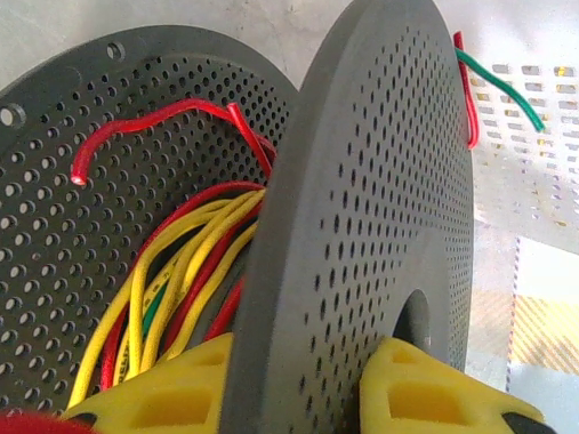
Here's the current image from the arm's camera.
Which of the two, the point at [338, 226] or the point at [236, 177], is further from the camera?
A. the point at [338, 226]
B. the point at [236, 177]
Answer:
B.
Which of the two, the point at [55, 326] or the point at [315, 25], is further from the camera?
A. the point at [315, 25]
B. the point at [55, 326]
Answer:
A.
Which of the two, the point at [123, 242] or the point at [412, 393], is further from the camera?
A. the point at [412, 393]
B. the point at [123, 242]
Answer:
B.
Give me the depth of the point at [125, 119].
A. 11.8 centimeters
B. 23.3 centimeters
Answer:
A.
